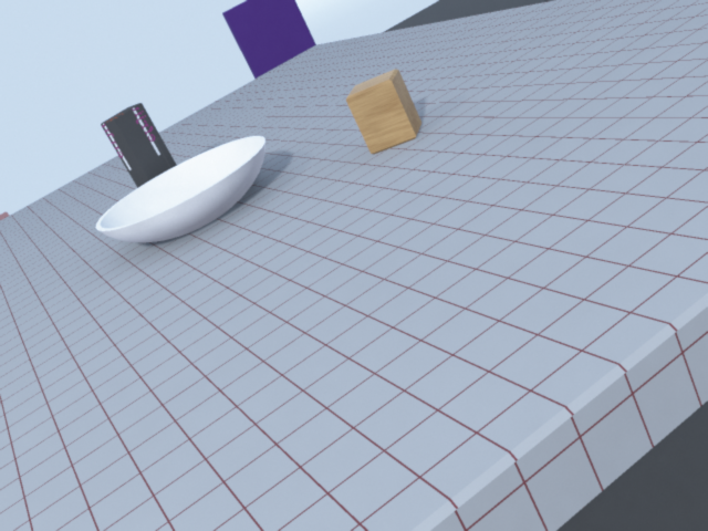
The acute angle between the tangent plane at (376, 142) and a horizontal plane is 90°.
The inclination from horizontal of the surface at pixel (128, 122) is 90°.
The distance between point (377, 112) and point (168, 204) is 187 mm.
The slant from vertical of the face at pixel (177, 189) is 47°.
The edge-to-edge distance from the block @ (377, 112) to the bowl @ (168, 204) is 69 mm.
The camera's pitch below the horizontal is 21°.
